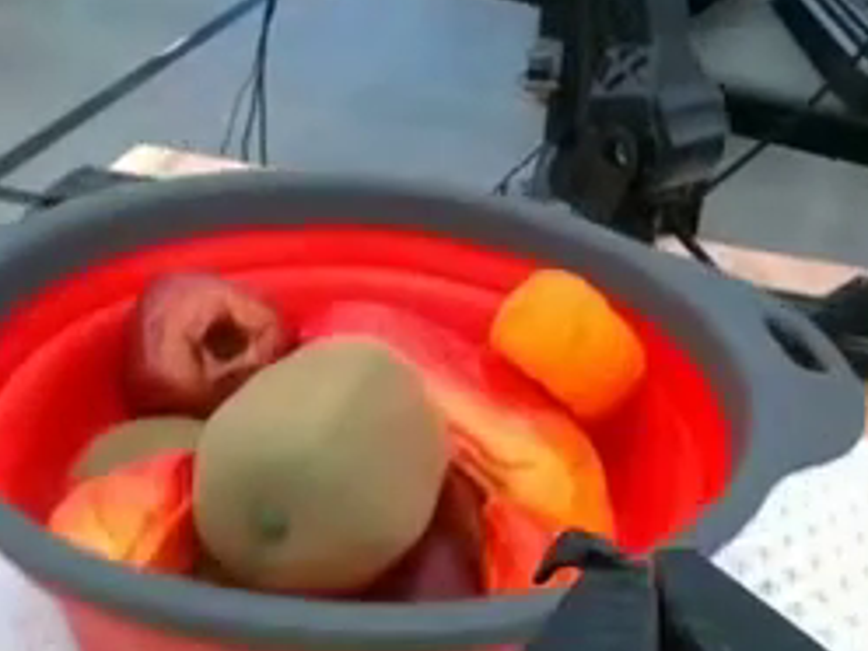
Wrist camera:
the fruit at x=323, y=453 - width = 5.7 cm
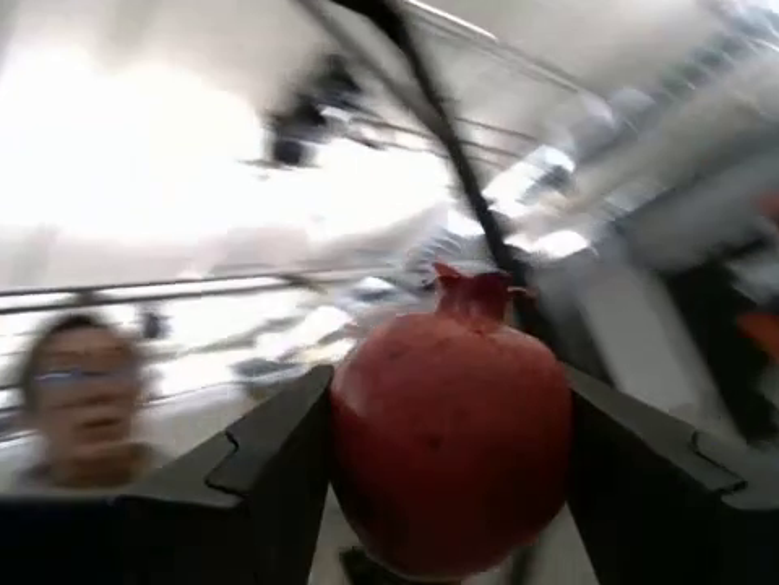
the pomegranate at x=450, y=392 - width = 4.4 cm
